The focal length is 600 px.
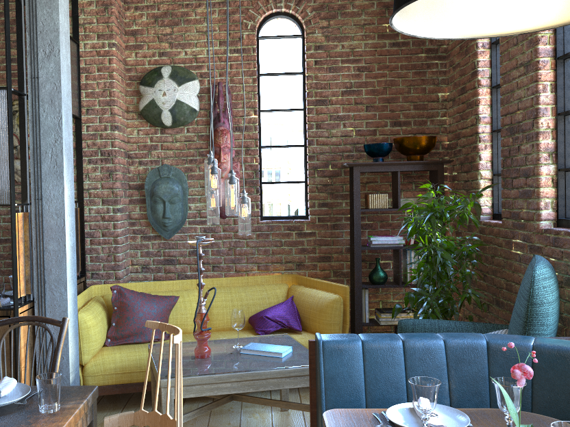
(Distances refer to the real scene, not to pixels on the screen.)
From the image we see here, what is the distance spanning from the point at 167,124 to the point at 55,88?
4.97 feet

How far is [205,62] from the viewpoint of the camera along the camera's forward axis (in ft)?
16.6

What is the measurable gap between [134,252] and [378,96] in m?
2.44

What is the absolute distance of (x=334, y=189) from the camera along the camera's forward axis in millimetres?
5132

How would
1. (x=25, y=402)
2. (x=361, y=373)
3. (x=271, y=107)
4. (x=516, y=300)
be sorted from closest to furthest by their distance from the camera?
(x=25, y=402)
(x=361, y=373)
(x=516, y=300)
(x=271, y=107)

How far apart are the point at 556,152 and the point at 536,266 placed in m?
0.94

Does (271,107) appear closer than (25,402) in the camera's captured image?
No

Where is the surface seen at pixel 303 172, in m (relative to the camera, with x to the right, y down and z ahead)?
(0.15, -0.35, 5.24)

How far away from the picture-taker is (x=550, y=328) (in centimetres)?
289

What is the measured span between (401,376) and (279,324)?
207 centimetres

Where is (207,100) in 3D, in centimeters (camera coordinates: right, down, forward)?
(-66, -96, 507)

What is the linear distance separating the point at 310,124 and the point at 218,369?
252cm

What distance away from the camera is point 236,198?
3.47 meters

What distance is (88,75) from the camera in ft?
15.3

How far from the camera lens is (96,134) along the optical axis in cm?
467

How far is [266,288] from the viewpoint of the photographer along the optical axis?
4.94m

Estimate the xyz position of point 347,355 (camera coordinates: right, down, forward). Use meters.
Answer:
(0.26, 0.60, 2.59)

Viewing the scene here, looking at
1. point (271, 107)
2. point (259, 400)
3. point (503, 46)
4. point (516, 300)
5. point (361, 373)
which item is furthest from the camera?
point (271, 107)

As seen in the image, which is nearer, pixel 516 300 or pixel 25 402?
pixel 25 402

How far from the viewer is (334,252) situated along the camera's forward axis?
5149mm

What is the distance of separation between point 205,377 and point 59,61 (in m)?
2.05

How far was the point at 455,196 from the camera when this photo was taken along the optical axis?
4001mm

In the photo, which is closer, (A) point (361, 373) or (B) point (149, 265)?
(A) point (361, 373)
